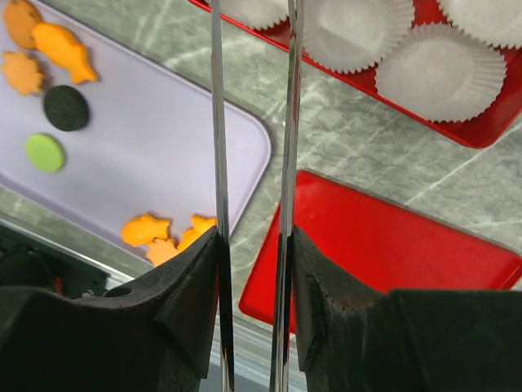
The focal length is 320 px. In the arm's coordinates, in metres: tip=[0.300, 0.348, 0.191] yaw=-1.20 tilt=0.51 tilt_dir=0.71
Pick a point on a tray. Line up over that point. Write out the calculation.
Tray: at (479, 132)
Going straight down, the gripper lands at: (298, 144)
Error right in the picture ≈ 0.139 m
Error up in the picture ≈ 0.025 m
Picture right, in the arm's axes = (cos(yaw), sin(yaw)) = (cos(-1.20), sin(-1.20)) = (0.362, -0.932)
Picture up, in the arm's axes = (-sin(yaw), cos(yaw)) = (0.932, 0.362)
Move = error right × picture right + error up × picture up = 0.139 × (0.362, -0.932) + 0.025 × (0.932, 0.362) = (0.074, -0.120) m
Goal = tip + move = (0.300, 0.348) + (0.074, -0.120) = (0.374, 0.228) m
Distance to move = √(0.074² + (-0.120)²) = 0.141 m
Lined up to begin with (within 0.02 m)? 0.141 ≥ 0.02, so no
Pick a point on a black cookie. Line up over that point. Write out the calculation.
Black cookie: at (66, 108)
Going straight down, the gripper lands at: (298, 144)
Error right in the picture ≈ -0.234 m
Error up in the picture ≈ 0.032 m
Picture right, in the arm's axes = (cos(yaw), sin(yaw)) = (cos(-1.20), sin(-1.20)) = (0.362, -0.932)
Picture up, in the arm's axes = (-sin(yaw), cos(yaw)) = (0.932, 0.362)
Move = error right × picture right + error up × picture up = -0.234 × (0.362, -0.932) + 0.032 × (0.932, 0.362) = (-0.055, 0.230) m
Goal = tip + move = (0.300, 0.348) + (-0.055, 0.230) = (0.245, 0.578) m
Distance to move = √((-0.055)² + 0.230²) = 0.236 m
Lined up to begin with (within 0.02 m)? 0.236 ≥ 0.02, so no
